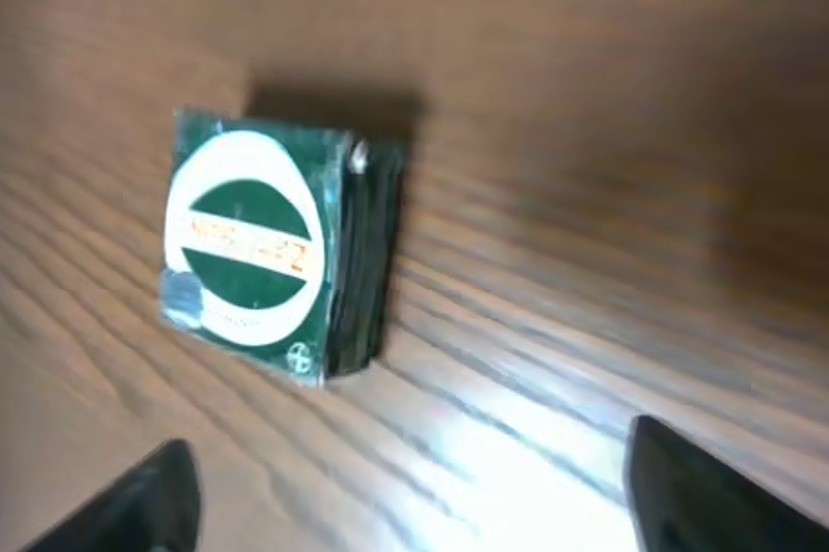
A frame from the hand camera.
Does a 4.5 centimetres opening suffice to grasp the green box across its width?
No.
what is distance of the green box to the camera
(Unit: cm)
14.4 centimetres.
